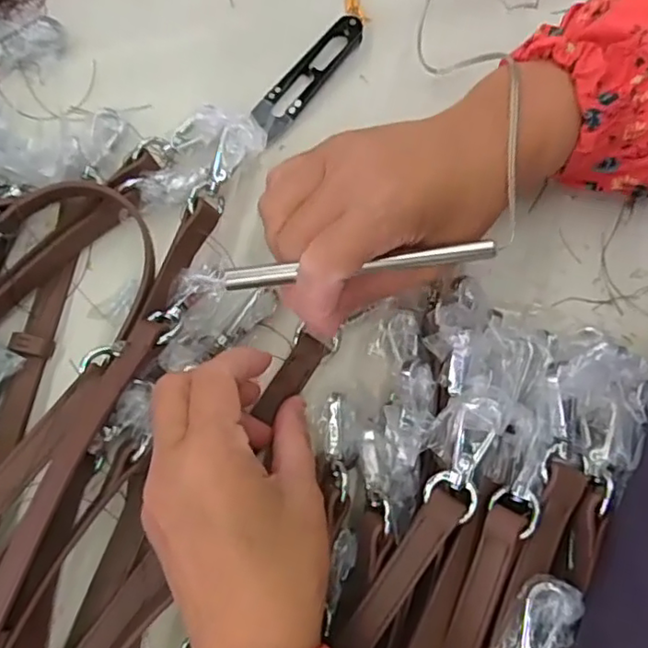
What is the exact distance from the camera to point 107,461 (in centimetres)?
28.6

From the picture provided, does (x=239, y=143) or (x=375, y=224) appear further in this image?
(x=239, y=143)

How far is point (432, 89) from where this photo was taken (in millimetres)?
351

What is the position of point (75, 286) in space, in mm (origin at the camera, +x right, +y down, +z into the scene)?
(-135, -20, 327)

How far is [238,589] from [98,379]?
11.9 cm

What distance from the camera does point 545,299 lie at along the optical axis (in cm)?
32.7

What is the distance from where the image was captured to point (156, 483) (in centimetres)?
23.6

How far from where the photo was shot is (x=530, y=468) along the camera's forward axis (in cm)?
26.4

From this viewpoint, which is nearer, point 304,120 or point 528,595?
point 528,595

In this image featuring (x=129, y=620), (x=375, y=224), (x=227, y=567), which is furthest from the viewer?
(x=129, y=620)

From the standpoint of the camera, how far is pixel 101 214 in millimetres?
318

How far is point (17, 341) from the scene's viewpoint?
0.31 metres

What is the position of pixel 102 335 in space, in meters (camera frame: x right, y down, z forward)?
(-0.115, 0.006, 0.315)

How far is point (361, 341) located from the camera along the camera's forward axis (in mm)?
316

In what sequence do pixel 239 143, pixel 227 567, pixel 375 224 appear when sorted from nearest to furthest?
pixel 227 567, pixel 375 224, pixel 239 143

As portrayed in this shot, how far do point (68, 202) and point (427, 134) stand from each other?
188 millimetres

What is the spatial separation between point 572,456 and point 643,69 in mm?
176

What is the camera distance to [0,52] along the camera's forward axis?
341 millimetres

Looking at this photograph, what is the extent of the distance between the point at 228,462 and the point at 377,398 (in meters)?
0.10

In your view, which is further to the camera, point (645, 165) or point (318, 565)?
point (645, 165)

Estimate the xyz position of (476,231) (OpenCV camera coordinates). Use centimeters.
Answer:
(7.0, -4.3, 28.0)

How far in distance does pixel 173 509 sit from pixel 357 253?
4.89 inches

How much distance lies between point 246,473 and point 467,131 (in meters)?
0.19
